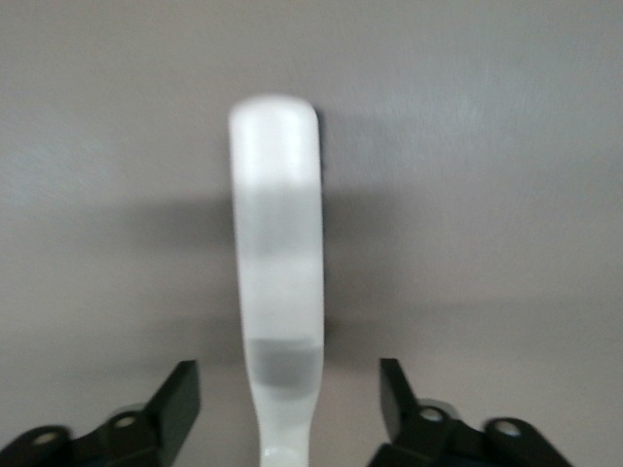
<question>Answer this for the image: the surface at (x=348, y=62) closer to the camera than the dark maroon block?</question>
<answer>not in this picture</answer>
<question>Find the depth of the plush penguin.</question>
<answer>no plush penguin in view</answer>
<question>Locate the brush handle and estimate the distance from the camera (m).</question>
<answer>(x=277, y=244), 0.167 metres</answer>
